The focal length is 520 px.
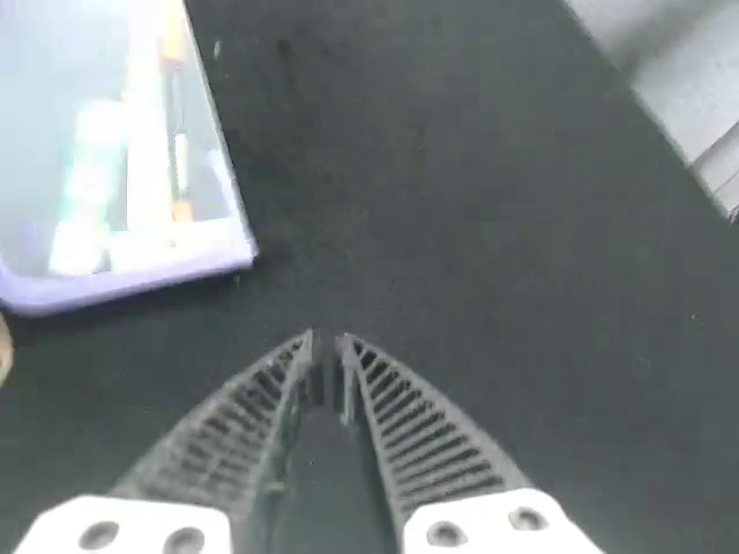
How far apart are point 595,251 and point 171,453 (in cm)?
34.8

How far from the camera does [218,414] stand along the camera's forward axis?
99 mm

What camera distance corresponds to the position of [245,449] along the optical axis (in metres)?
0.092

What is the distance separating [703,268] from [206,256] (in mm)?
359

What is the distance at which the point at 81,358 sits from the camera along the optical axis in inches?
9.87

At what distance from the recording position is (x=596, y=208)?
387 mm

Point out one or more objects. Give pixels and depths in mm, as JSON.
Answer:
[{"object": "pouch", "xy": [117, 151], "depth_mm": 282}]

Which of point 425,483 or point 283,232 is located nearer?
point 425,483

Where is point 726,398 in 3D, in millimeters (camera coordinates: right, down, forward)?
(248, 87, 359)

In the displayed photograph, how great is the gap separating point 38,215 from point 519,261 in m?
0.280

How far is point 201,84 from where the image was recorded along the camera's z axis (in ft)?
1.054

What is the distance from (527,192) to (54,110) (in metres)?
0.297

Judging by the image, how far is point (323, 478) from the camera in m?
0.266

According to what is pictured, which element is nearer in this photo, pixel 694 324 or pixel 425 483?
pixel 425 483

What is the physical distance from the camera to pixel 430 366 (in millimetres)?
308

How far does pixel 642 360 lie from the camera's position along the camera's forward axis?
0.351 m

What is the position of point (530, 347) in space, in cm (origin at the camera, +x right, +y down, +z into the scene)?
(10.5, 4.8, 33.1)

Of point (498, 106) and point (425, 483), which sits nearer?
point (425, 483)
